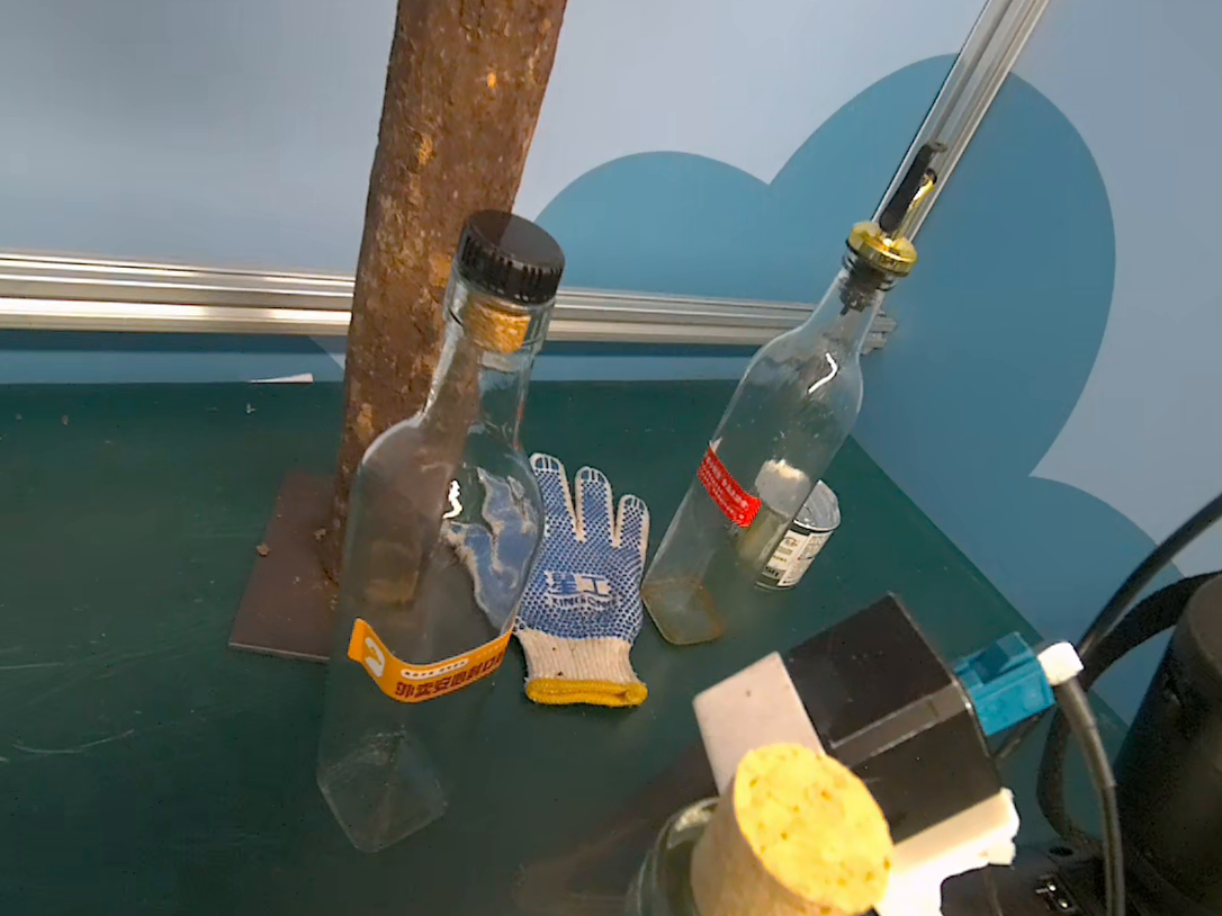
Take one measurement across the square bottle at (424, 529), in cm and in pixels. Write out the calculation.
Actual span ≈ 6.4 cm
Opposite edges: (346, 520), (538, 544)
Span in the image = √((538 − 346)² + (544 − 520)²) = 193 px
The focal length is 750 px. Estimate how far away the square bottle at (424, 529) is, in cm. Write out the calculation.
Distance = focal length × actual span ÷ span in the image = 750 × 6.4 ÷ 193 = 24.9 cm
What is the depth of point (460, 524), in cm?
23.8
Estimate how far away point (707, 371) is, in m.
0.748
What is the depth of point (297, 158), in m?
0.478
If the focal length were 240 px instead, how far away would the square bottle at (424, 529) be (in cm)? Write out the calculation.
Distance = focal length × actual span ÷ span in the image = 240 × 6.4 ÷ 193 = 8.0 cm
